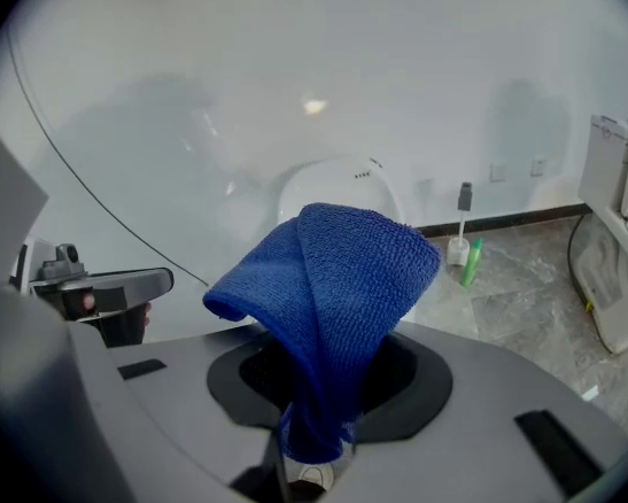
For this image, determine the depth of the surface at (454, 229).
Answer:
Its depth is about 79.4 centimetres.
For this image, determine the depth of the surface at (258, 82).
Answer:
Its depth is about 55.4 centimetres.
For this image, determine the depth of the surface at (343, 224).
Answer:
Its depth is about 8.5 centimetres.
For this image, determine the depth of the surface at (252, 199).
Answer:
Its depth is about 97.4 centimetres.
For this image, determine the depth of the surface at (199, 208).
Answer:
Its depth is about 71.6 centimetres.
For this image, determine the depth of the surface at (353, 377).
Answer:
Its depth is about 7.5 centimetres.
